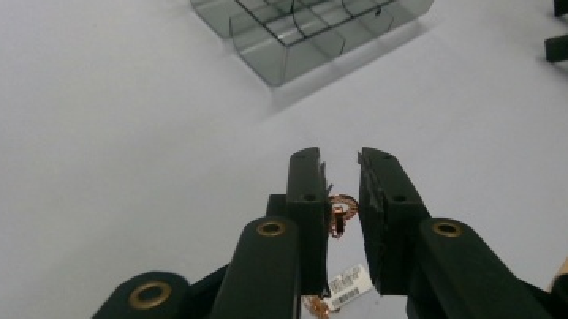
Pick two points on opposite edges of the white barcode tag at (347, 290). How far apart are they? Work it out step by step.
True size ≈ 1.5 cm
Edge pixels: (339, 276), (352, 299)
Apparent size = √((352 − 339)² + (299 − 276)²) = 26 px
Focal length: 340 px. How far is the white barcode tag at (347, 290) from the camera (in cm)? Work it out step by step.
Depth = focal length × true size ÷ apparent size = 340 × 1.5 ÷ 26 = 19.6 cm
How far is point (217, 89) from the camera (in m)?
0.246
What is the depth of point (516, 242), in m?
0.233
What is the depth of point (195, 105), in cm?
23.5
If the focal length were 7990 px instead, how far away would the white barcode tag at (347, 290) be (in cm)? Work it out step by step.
Depth = focal length × true size ÷ apparent size = 7990 × 1.5 ÷ 26 = 461.0 cm
